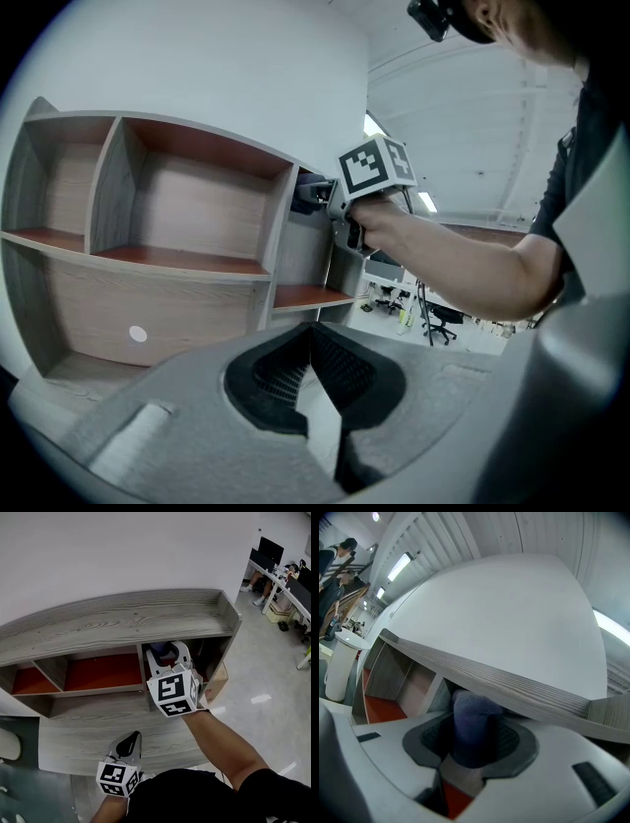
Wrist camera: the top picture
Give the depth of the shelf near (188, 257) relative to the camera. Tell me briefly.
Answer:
23.3 cm, roughly.
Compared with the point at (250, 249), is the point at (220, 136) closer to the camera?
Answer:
Yes.
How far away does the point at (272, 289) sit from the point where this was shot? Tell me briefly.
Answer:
About 25.8 cm.
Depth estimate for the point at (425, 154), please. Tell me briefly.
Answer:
184.1 cm or so.
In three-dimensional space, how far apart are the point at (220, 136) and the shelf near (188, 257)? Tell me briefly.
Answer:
21.7 cm
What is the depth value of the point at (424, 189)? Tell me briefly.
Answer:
It's 294.8 cm away.
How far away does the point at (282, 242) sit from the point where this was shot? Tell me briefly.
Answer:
25.7 cm, roughly.
